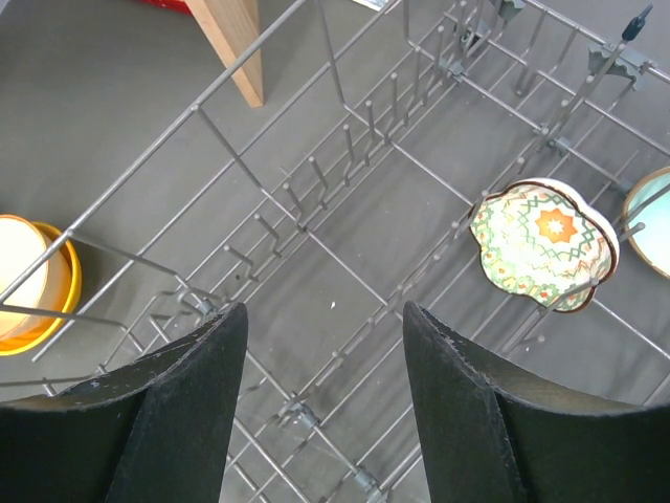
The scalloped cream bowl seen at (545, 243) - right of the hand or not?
yes

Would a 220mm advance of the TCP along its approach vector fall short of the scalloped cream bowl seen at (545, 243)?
no

